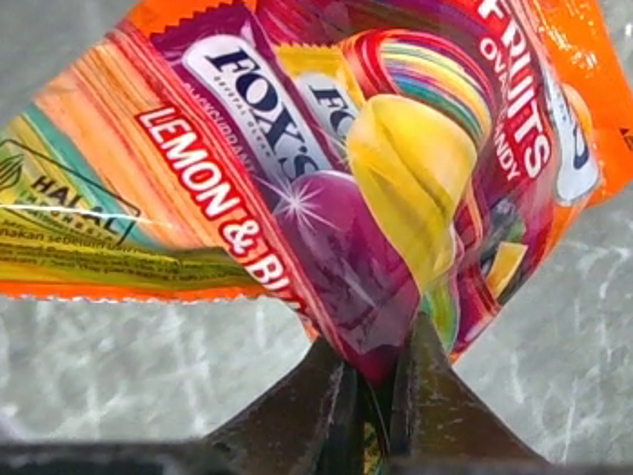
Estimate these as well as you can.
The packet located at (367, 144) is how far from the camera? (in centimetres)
13.1 centimetres
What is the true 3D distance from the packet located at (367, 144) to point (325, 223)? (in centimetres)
1.8 centimetres
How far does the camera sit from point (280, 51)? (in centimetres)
13.2 centimetres
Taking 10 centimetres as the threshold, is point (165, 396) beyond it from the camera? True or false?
true
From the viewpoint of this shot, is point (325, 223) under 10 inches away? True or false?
true
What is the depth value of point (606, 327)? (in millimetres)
302 millimetres
